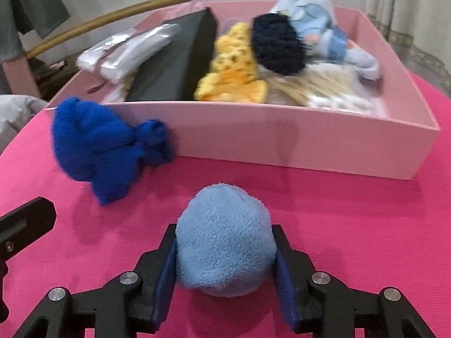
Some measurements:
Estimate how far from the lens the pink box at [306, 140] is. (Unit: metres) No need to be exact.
0.13 m

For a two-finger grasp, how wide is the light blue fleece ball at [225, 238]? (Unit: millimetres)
40 mm

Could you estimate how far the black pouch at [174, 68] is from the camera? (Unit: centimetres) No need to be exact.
18 cm

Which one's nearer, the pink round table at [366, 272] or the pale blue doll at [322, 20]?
the pink round table

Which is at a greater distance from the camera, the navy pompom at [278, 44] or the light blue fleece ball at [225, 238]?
the navy pompom

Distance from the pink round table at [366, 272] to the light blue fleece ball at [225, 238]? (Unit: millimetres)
83 mm

